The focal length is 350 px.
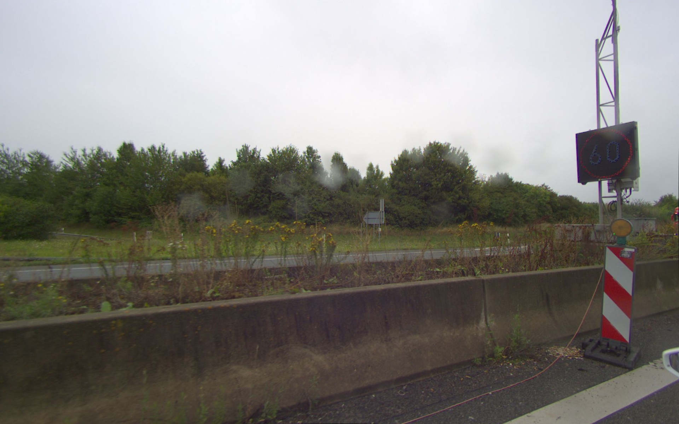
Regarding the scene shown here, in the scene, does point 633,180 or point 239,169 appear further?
point 239,169

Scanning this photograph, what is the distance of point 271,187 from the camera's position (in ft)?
153

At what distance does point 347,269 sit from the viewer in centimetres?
521

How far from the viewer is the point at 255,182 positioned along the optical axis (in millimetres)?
49057

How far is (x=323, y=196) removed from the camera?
4454cm

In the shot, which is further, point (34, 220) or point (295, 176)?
point (295, 176)

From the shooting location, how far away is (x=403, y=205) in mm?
44848

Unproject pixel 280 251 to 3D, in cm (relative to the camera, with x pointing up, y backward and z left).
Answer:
(-44, -438, 78)

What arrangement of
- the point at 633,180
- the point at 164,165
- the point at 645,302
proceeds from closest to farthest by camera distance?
1. the point at 645,302
2. the point at 633,180
3. the point at 164,165

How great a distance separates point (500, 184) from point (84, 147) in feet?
198

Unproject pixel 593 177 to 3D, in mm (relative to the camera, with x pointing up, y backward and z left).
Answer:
(792, -7668, -5546)

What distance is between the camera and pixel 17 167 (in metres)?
56.0

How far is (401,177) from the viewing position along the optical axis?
47.9 metres

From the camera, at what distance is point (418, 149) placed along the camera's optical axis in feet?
168

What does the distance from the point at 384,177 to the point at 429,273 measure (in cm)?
4982

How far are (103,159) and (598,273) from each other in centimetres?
6141

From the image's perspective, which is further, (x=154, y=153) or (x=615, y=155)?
(x=154, y=153)

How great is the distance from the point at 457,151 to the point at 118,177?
158 feet

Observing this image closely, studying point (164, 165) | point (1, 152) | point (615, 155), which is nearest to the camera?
point (615, 155)

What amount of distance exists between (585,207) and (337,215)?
1615 inches

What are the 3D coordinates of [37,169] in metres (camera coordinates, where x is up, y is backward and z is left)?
(7.06, -56.27, 49.26)

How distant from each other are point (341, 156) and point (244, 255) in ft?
154

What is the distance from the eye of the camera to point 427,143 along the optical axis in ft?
161
